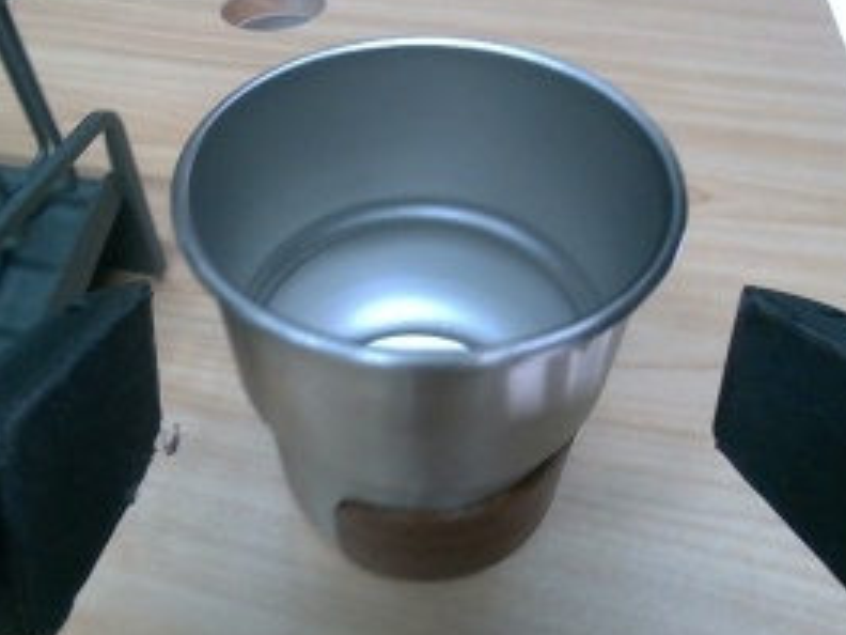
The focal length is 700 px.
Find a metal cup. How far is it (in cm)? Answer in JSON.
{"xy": [427, 197], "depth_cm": 15.4}
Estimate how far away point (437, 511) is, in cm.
12.5
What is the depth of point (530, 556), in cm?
15.0
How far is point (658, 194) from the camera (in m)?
0.109
